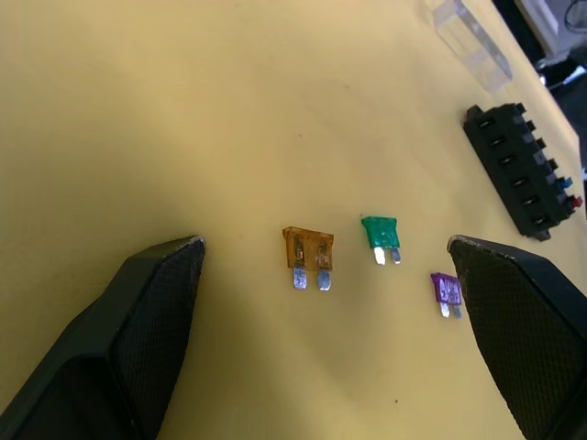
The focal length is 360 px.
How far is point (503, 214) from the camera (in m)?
0.25
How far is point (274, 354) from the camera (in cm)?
9.8
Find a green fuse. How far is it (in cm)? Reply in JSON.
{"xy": [382, 228], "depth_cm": 14.0}
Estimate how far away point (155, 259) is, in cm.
7.5
